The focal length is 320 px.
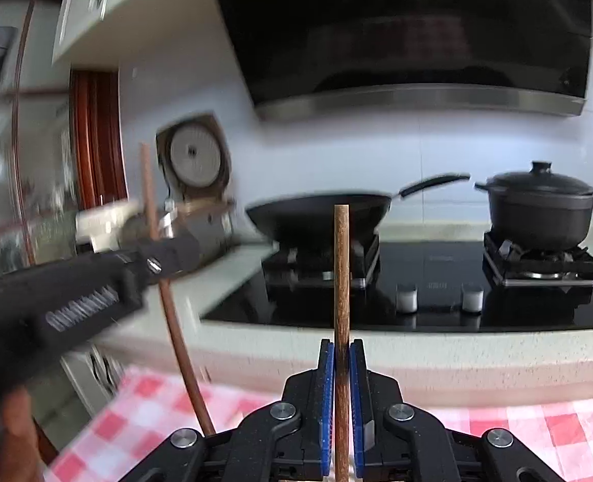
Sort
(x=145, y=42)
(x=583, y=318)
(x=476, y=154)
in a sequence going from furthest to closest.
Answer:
(x=145, y=42), (x=476, y=154), (x=583, y=318)

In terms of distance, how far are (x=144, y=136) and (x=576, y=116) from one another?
59.49 inches

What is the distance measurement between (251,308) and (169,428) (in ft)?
0.832

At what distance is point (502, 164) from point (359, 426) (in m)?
0.895

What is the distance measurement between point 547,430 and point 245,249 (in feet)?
2.850

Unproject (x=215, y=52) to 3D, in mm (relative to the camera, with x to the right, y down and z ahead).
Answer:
(-298, -650, 930)

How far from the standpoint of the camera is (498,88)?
0.588 metres

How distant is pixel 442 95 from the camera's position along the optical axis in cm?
65.8

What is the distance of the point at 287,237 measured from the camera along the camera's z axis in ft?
2.015

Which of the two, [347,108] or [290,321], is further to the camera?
[347,108]

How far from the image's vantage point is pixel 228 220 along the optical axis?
0.909 m

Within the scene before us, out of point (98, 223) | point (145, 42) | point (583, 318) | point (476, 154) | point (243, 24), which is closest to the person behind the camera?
point (583, 318)

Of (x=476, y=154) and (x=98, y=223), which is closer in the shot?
(x=476, y=154)

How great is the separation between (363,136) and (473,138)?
31.0 cm

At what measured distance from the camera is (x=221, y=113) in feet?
3.239

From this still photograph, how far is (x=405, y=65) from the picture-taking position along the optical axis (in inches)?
24.89

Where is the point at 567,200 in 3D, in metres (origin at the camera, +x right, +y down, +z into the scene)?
(0.437, -0.082, 0.375)

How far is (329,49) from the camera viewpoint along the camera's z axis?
656mm

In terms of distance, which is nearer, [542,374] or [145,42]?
[542,374]

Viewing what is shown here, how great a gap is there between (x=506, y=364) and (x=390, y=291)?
26.4 centimetres

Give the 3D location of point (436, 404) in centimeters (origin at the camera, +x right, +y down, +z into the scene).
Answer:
(18.3, 21.7, 35.0)

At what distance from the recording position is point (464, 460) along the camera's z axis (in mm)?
56

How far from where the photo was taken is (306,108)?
793 millimetres
